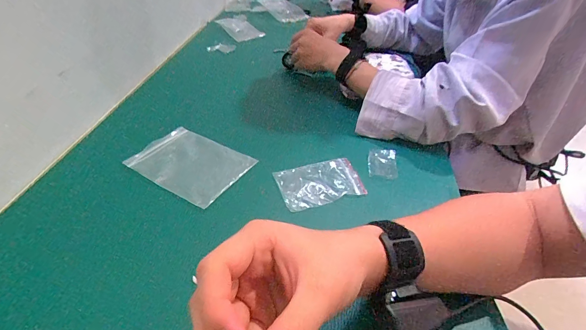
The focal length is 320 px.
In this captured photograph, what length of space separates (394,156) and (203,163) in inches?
11.56

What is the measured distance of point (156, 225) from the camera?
0.39 meters

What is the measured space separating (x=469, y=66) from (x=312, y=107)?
302 millimetres

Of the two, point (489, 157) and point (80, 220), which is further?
point (489, 157)

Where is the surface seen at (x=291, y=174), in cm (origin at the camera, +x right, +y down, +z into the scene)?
(-0.2, 1.4, 46.0)

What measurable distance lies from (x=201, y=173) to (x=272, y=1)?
73.2cm

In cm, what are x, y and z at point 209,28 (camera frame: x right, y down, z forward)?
(-22.2, -36.2, 83.6)

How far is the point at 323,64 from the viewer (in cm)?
61.8

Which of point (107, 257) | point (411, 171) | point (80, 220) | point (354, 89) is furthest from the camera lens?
point (354, 89)

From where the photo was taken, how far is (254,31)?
887mm

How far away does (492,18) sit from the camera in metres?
0.45

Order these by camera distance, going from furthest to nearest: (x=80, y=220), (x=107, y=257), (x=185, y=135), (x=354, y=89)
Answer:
(x=354, y=89) → (x=185, y=135) → (x=80, y=220) → (x=107, y=257)

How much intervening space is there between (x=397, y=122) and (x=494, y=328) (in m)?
0.30

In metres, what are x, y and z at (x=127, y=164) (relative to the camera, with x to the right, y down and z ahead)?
(-0.247, -0.001, 0.470)

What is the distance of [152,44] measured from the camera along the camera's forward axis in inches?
30.66

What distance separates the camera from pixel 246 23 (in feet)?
3.04

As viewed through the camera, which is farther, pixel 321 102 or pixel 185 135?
pixel 321 102

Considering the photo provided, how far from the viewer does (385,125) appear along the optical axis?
0.52 meters

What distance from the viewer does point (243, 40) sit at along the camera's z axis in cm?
84.9

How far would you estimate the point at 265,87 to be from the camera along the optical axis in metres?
0.69

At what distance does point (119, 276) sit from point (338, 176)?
0.30m

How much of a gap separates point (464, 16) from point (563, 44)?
0.975ft

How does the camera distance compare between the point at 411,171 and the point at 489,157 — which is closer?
the point at 411,171
